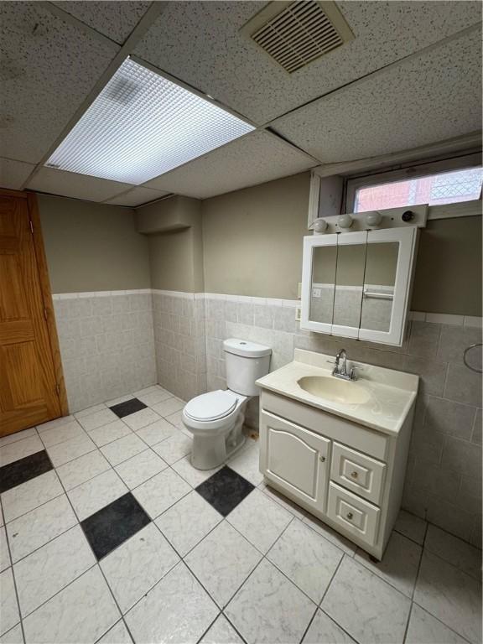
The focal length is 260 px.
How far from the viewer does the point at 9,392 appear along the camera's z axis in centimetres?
221

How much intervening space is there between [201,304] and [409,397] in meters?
1.79

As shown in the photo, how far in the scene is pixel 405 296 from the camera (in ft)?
4.30

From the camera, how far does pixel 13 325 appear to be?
7.10ft

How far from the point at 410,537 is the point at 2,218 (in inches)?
136

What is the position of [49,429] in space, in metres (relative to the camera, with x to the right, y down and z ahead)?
(-1.71, 0.96, 2.33)

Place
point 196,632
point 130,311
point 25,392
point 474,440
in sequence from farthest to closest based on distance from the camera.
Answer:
point 130,311 → point 25,392 → point 474,440 → point 196,632

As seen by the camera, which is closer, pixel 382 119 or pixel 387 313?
pixel 382 119

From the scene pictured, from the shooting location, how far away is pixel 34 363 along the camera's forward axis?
2.30m

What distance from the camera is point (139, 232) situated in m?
2.74

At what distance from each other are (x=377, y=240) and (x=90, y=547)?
2200 mm

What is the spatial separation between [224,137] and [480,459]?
202 cm

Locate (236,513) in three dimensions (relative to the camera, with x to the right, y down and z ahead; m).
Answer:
(-0.03, 1.14, 1.55)

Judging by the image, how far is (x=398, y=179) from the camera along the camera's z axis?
1.46 meters

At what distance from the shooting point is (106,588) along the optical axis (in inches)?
47.1

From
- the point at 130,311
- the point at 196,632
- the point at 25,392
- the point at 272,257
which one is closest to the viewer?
the point at 196,632

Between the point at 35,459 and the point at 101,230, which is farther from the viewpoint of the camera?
the point at 101,230

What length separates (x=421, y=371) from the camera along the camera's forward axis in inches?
55.3

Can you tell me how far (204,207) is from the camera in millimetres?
2346

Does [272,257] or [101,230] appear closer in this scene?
[272,257]

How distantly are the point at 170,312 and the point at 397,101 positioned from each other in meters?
2.34

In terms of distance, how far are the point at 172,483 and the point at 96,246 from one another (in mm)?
2184

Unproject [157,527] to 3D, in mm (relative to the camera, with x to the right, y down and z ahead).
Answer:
(-473, 1156, 1465)
